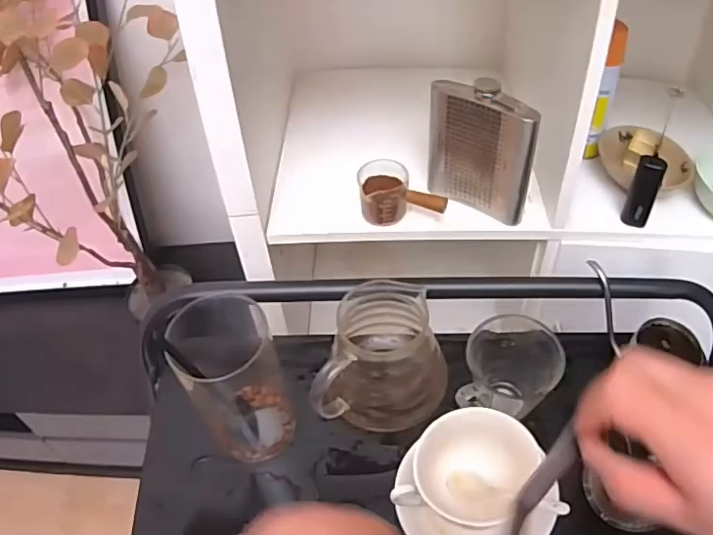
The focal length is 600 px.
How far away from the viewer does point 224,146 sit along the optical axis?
613 millimetres

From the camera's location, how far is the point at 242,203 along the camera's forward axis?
2.208ft

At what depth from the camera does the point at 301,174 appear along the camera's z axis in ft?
2.567

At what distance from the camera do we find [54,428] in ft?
3.875

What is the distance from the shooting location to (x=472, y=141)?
2.168 ft

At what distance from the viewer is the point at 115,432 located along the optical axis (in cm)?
124.6

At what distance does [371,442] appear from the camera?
21.83 inches
